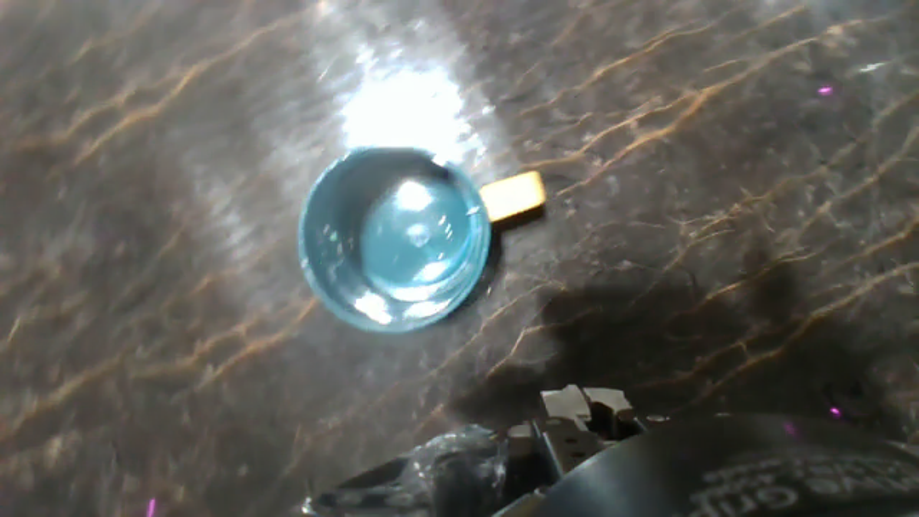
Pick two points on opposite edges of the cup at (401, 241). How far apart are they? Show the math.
Real size ≈ 10.0 cm
Edge pixels: (301, 222), (485, 258)
Size in pixels = √((485 − 301)² + (258 − 222)²) = 187 px
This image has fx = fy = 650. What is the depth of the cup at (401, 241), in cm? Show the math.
Distance = focal length × real size / size in pixels = 650 × 10.0 / 187 = 34.8 cm
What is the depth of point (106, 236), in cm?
37.6
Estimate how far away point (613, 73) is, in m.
0.370
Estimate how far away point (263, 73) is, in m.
0.370
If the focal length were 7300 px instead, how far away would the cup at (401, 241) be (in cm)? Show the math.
Distance = focal length × real size / size in pixels = 7300 × 10.0 / 187 = 390.4 cm
